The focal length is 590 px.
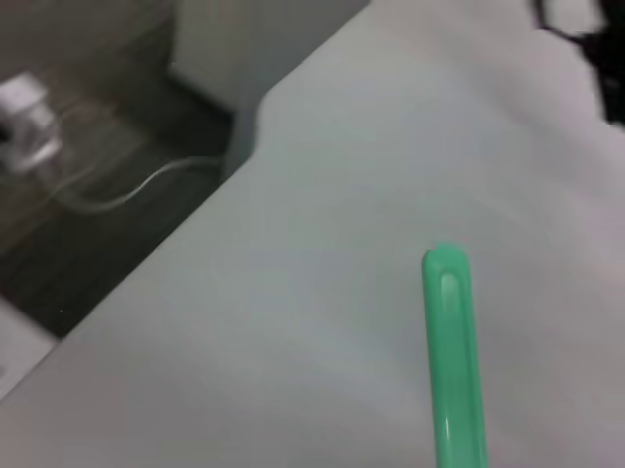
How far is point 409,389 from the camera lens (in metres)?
0.29

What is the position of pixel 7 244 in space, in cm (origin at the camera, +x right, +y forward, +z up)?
(-55.6, 106.6, -1.6)

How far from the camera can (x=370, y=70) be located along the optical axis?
1.409ft

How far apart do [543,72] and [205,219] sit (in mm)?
323

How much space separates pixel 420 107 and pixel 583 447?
9.42 inches

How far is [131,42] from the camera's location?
1.43 m

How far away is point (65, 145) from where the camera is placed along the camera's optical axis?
3.988ft

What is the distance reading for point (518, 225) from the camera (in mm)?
378

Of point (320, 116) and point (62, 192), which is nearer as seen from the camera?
point (320, 116)

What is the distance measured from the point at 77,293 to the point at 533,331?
2.941ft

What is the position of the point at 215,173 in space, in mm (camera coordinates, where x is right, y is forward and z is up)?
(-224, 1278, 135)

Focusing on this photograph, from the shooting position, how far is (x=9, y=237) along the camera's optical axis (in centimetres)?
107.3

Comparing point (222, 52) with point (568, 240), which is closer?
point (568, 240)

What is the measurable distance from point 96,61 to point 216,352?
49.78 inches

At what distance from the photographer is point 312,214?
0.34 metres

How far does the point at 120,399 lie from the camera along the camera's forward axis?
0.25 meters

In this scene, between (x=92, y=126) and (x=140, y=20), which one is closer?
(x=92, y=126)
